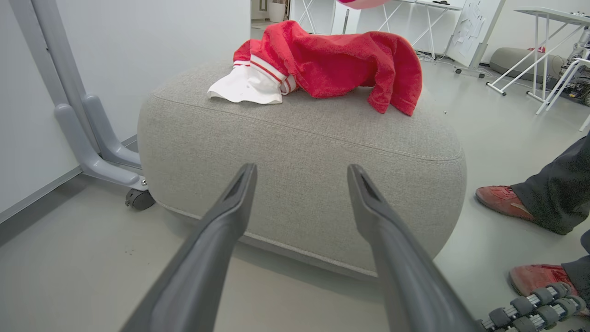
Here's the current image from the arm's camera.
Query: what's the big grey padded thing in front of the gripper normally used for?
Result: sitting on
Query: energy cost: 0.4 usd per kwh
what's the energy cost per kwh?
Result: 0.4 usd per kwh
Query: How far into the scene is the white panel at (243, 87), counting from the camera? Roughly is fine.
Result: Depth: 13 inches.
Query: Can you estimate how far the white panel at (243, 87) is from the spot at (299, 138)? Roughly is fine.
Result: ~5 inches
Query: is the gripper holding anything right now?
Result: no, the gripper is open and not holding anything.
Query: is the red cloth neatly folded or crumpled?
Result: crumpled
Query: Figure out the depth difference between pixel (101, 83) and the closer pixel (367, 315)
Roughly is fine.
Result: Just about 5 inches.
